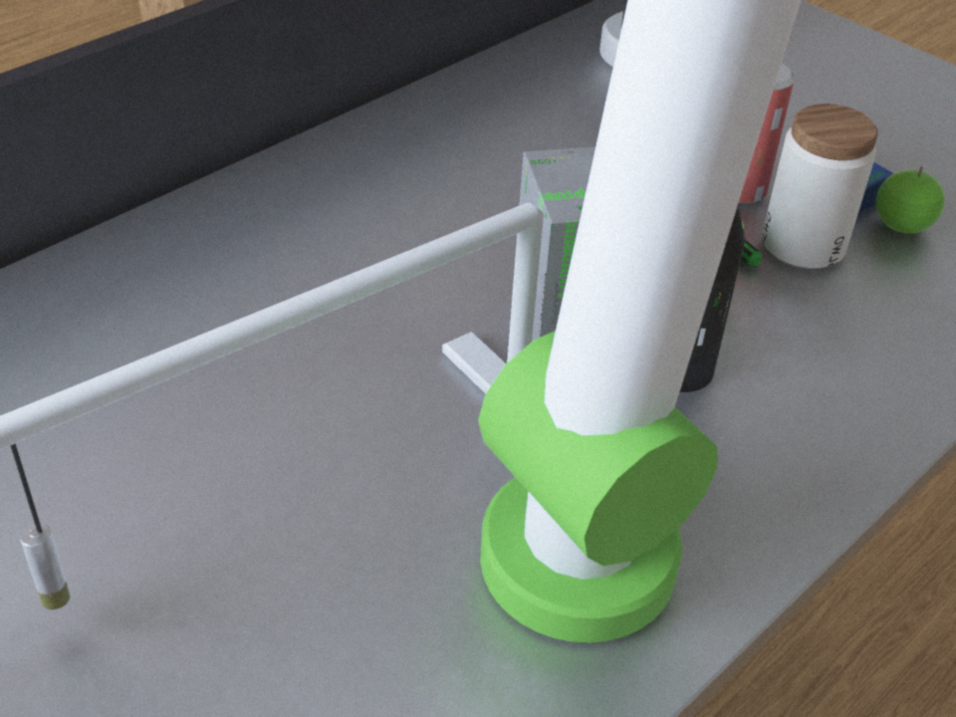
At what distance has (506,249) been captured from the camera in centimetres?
113.9

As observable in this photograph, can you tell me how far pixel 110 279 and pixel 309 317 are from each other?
378 millimetres

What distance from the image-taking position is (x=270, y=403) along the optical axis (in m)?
0.978

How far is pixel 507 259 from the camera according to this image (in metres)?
1.128

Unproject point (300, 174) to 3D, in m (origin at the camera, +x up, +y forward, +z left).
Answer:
(0.181, 1.214, 0.175)

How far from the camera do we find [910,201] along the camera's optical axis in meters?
1.144

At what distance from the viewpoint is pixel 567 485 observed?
0.738 m

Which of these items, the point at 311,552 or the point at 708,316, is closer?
the point at 311,552

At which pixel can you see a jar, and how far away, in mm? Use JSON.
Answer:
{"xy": [820, 185], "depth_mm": 1069}

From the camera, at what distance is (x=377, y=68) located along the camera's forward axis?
4.271 feet

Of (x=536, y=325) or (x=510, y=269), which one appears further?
(x=510, y=269)

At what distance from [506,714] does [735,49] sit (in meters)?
0.436

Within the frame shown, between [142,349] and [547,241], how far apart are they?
35.2 cm

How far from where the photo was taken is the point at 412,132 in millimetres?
1278

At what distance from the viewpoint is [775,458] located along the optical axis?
957 millimetres

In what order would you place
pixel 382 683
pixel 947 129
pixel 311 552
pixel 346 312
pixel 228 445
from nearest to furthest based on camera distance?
pixel 382 683 < pixel 311 552 < pixel 228 445 < pixel 346 312 < pixel 947 129

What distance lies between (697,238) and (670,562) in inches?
10.80

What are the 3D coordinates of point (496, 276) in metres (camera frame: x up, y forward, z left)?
(0.074, 1.109, -0.017)
